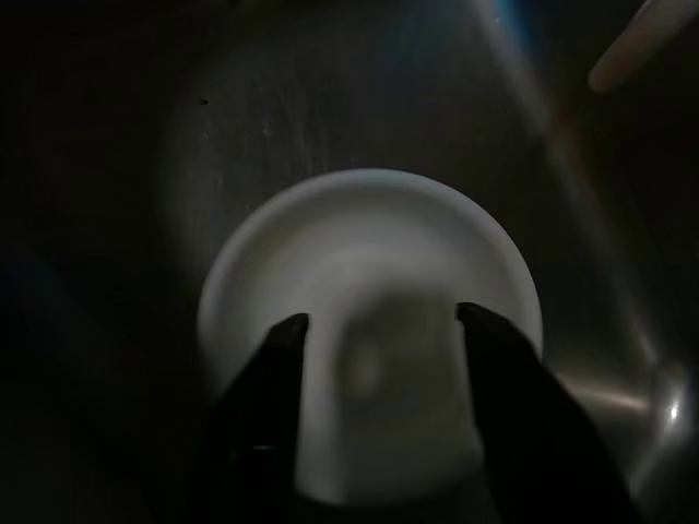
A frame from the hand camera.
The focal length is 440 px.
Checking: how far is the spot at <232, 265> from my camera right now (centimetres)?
14.0 centimetres
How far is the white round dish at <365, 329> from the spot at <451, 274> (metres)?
0.036 metres
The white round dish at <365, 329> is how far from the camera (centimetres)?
15.6 centimetres
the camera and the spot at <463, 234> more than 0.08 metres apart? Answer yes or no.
yes
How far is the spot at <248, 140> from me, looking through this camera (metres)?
0.195 metres
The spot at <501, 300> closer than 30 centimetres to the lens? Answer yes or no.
yes
